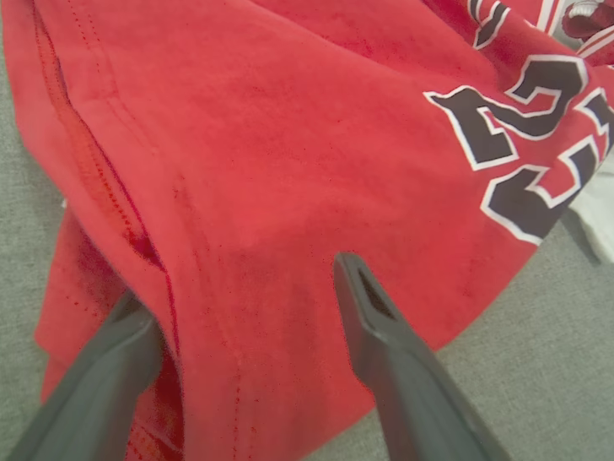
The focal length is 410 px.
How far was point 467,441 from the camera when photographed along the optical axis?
64mm

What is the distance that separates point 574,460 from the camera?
0.158 m

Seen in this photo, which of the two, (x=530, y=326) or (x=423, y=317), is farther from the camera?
(x=530, y=326)

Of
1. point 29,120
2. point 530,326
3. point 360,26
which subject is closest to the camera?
point 29,120

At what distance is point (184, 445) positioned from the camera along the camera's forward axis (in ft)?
0.294

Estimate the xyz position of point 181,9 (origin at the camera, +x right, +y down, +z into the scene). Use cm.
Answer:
(-5.1, -9.0, 16.2)

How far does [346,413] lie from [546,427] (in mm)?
85

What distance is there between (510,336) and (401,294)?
0.191ft

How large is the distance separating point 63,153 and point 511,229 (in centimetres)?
16.6

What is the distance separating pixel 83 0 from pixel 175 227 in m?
0.115

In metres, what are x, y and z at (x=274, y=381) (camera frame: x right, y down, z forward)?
(-0.009, 0.043, 0.115)

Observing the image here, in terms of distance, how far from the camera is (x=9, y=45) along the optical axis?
137 mm

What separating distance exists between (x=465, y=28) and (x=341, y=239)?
165 millimetres

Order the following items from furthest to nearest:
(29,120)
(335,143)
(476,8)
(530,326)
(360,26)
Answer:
(476,8) > (360,26) > (530,326) > (335,143) > (29,120)

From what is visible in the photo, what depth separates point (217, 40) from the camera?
0.163m

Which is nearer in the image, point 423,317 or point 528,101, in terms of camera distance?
point 423,317

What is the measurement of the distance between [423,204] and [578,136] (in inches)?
3.19

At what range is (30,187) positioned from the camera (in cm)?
11.5

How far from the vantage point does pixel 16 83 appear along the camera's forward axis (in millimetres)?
129

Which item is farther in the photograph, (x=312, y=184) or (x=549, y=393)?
(x=549, y=393)

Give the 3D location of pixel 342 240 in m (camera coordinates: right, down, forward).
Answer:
(0.012, 0.003, 0.145)

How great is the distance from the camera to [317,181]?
0.153m

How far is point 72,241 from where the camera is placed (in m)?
0.106
